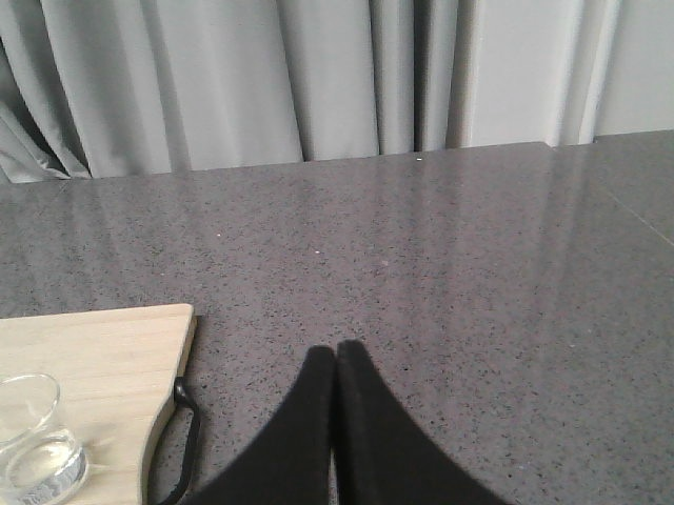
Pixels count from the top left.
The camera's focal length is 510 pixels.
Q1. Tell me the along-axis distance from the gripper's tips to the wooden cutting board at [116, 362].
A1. approx. 22.9 centimetres

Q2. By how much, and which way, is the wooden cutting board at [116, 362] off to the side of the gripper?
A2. left 16.2 centimetres

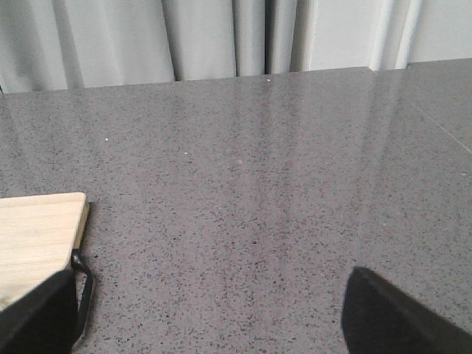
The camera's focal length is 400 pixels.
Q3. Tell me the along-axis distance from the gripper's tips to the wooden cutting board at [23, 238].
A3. approx. 23.5 centimetres

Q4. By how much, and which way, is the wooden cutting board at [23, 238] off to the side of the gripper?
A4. left 17.5 centimetres

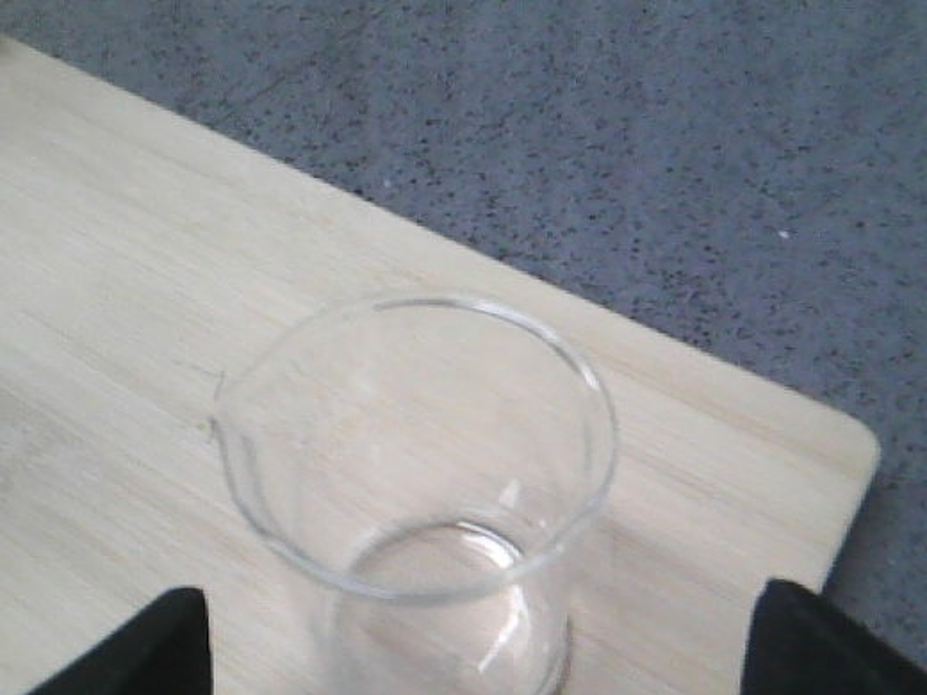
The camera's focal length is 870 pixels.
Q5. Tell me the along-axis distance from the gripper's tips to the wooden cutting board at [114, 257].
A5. approx. 12.1 centimetres

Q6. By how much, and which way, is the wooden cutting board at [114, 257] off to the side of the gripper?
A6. left 9.3 centimetres

